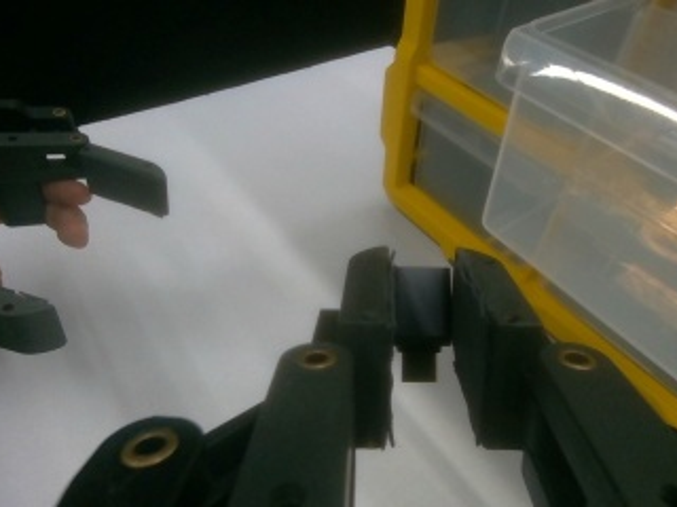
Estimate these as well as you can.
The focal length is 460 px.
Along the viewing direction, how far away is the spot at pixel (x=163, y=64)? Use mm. about 470 mm
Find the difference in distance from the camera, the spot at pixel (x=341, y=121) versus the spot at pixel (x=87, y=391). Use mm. about 192 mm
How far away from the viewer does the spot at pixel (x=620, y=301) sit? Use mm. about 151 mm
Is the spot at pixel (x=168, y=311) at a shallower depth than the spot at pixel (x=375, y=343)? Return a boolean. false
